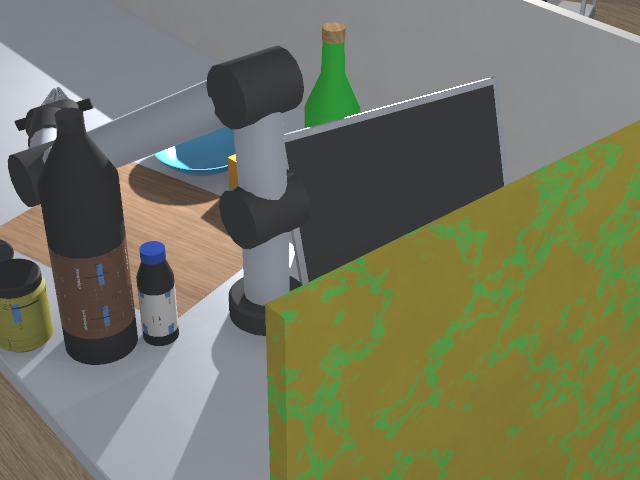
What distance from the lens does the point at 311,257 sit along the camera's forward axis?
130.0cm

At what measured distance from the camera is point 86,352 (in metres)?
1.20

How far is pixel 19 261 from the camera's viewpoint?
48.02 inches

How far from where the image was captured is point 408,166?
4.421ft

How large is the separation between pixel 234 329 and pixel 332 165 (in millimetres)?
241

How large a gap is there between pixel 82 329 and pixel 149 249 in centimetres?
12.1

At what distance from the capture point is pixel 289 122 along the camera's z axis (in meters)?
1.73

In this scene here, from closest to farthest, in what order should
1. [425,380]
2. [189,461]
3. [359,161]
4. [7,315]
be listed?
1. [425,380]
2. [189,461]
3. [7,315]
4. [359,161]

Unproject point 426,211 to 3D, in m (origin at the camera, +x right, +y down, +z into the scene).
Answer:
(0.144, -0.039, 1.377)

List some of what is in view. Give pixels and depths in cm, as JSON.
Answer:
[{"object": "jar", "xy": [23, 306], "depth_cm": 118.9}]

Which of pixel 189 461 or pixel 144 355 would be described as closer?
pixel 189 461

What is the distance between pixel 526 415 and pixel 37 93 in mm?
1212

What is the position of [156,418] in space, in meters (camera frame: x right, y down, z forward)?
(-0.183, 0.200, 1.139)

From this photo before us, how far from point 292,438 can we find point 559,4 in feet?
8.50

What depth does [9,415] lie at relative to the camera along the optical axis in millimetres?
2193

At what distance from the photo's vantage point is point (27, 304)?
119.1 cm

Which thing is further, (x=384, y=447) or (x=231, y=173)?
(x=231, y=173)

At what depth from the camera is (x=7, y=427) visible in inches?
85.14
